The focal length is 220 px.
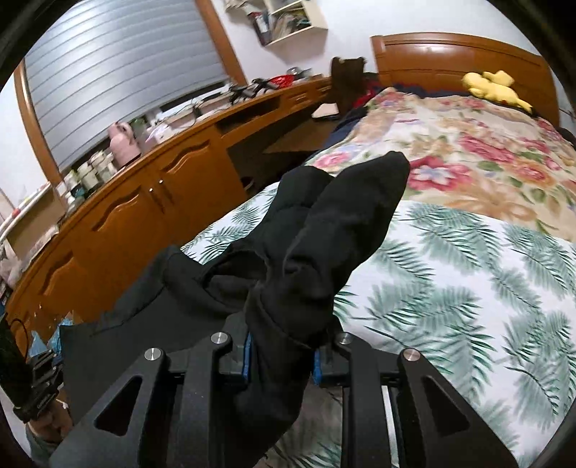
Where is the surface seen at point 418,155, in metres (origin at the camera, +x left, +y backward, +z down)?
(-0.370, -0.484, -0.232)

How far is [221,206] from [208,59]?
111.9 centimetres

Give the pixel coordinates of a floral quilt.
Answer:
[475,143]

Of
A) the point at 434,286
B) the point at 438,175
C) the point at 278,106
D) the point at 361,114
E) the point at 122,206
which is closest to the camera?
the point at 434,286

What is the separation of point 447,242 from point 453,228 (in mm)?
38

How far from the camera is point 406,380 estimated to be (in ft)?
0.171

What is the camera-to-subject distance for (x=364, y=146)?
0.626 meters

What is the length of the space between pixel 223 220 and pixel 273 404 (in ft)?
1.578

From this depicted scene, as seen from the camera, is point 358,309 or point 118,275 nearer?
point 358,309

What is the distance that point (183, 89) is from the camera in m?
1.054

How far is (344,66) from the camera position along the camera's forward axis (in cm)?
74.3

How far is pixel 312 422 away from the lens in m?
0.161

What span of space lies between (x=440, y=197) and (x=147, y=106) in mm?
1426

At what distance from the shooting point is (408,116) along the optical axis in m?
0.753

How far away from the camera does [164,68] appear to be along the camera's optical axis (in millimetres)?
903

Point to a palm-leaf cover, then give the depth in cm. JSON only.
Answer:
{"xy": [468, 288], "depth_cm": 20.5}

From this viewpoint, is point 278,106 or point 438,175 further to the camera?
point 278,106

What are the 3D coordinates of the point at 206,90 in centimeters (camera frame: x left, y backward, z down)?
(50.9, -116.9, -101.3)

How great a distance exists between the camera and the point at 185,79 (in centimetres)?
103.7
